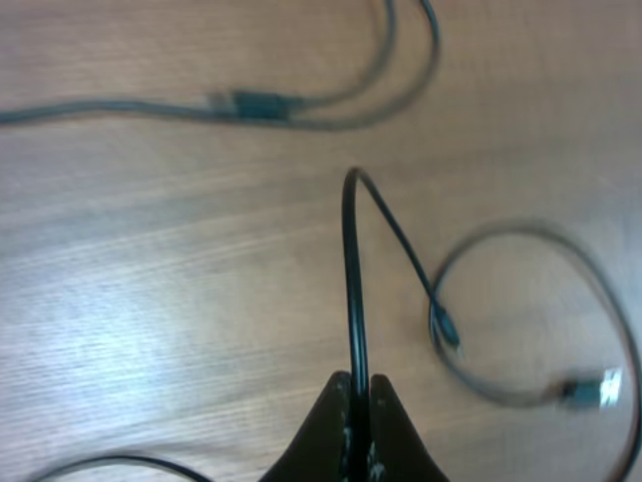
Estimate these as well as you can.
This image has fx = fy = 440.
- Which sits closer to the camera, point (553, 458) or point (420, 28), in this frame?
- Of point (553, 458) and point (420, 28), the one in front from the camera's view is point (553, 458).
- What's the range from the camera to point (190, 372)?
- From where the picture was taken, point (190, 372) is about 21.2 cm away.
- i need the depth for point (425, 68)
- The z-distance from the camera to point (425, 68) is 26.3 cm.
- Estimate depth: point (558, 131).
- Relative to the camera, point (558, 131) sits at a depth of 26.1 cm.
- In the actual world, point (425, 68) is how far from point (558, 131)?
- The straight-line distance between point (425, 68) and point (558, 131) is 9.3 cm.
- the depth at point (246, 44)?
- Point (246, 44) sits 25.6 cm from the camera.
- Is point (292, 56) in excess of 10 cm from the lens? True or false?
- True
